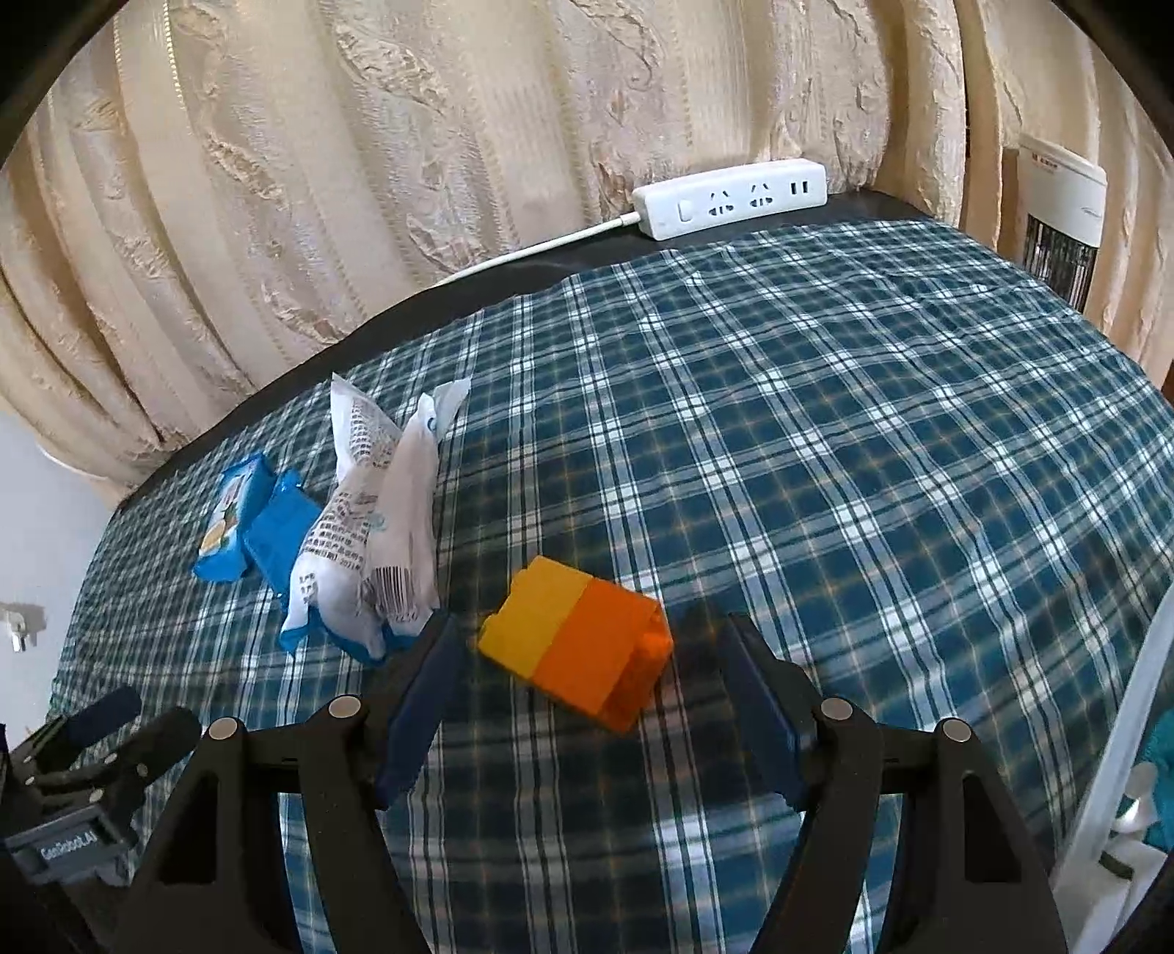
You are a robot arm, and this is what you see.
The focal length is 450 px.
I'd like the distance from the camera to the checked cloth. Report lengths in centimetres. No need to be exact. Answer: It's about 15 centimetres away.
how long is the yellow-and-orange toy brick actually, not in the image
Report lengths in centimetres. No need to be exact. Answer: Approximately 5 centimetres.
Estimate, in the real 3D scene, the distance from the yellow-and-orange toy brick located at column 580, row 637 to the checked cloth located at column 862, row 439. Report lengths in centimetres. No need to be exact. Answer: About 13 centimetres apart.
